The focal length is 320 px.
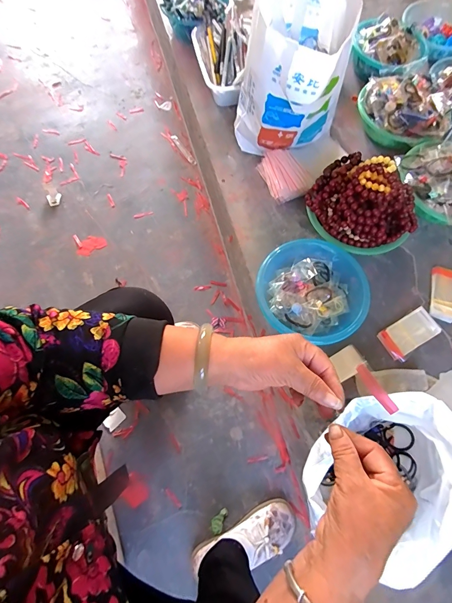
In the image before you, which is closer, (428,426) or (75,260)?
(428,426)

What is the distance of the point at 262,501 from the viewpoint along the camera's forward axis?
29.02 inches

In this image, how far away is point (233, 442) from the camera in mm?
779

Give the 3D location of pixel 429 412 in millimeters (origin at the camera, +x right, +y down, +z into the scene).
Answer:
(347, 190, 543)

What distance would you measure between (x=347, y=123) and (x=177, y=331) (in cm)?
89.0

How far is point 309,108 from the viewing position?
671mm

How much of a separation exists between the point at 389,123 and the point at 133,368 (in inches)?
34.88

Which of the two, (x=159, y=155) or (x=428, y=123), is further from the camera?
(x=159, y=155)

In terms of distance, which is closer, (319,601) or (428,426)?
(319,601)

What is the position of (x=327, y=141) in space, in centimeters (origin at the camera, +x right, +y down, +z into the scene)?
(27.1, -42.6, 84.9)

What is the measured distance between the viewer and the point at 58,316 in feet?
1.071

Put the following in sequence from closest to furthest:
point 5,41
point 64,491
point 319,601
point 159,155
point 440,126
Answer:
point 319,601 → point 64,491 → point 440,126 → point 159,155 → point 5,41

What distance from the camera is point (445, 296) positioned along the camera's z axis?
71.5 centimetres

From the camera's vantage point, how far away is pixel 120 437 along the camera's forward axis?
0.784 m

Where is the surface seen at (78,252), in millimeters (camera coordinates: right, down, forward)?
(-446, -149, 960)

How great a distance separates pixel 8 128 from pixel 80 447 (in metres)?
1.228

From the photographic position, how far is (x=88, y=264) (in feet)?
3.083

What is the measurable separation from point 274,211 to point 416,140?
39.3 cm

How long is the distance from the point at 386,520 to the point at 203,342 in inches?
8.29

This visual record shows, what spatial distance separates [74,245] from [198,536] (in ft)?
2.764

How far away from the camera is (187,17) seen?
0.948 m

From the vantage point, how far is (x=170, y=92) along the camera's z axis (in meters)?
1.193

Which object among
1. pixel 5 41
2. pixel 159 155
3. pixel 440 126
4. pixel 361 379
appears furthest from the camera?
pixel 5 41
